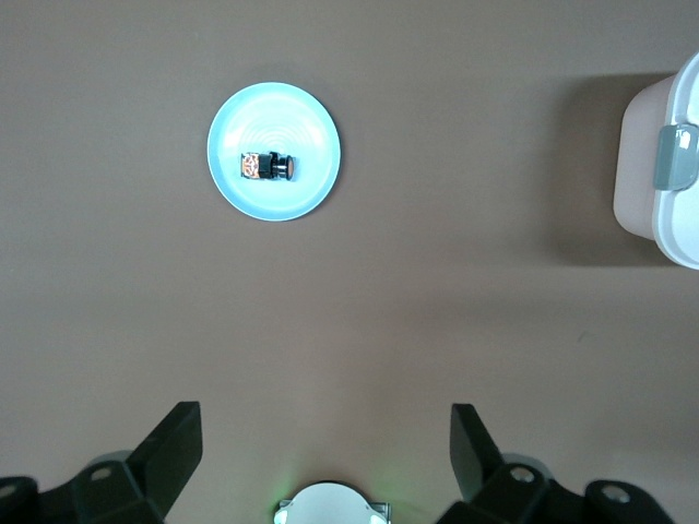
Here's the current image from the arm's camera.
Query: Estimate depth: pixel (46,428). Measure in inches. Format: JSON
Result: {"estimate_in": 28.3}
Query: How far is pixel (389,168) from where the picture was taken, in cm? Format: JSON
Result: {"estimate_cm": 59.4}
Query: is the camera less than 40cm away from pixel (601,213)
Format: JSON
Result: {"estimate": false}
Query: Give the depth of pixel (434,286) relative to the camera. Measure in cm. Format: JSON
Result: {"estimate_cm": 62.6}
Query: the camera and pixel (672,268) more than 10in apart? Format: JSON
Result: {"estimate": true}
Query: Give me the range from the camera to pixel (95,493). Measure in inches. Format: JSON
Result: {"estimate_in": 3.8}
